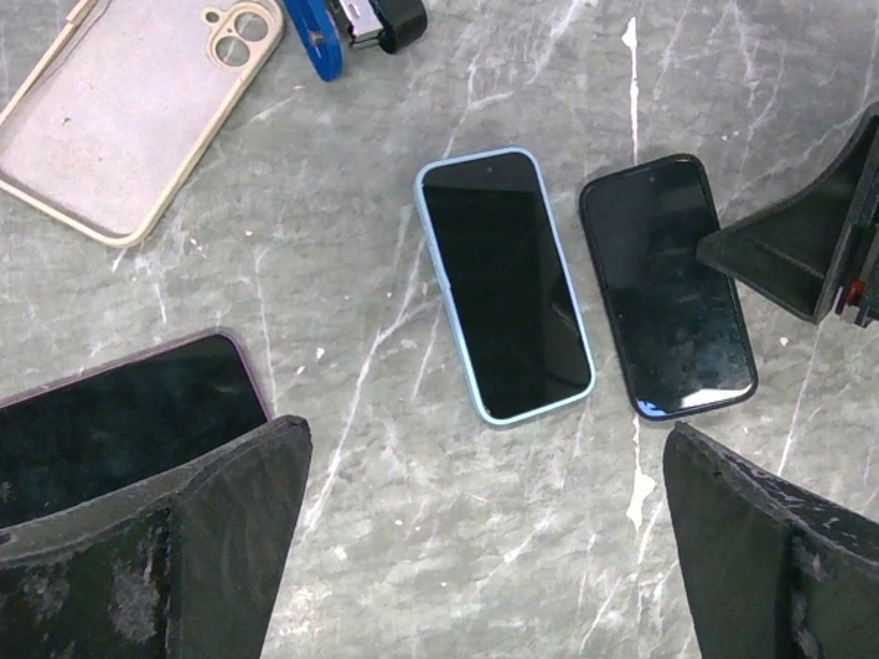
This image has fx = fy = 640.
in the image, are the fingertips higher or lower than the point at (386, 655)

In the image, the fingertips appear higher than the point at (386, 655).

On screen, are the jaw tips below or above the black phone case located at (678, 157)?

In the shot, the jaw tips are below the black phone case located at (678, 157).

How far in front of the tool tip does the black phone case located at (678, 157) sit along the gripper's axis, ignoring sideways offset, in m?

About 0.276 metres.

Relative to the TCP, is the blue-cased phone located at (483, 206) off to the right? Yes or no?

No

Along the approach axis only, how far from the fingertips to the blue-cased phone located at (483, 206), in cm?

About 21.1 centimetres along the axis.

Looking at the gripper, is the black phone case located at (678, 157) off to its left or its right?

The answer is right.

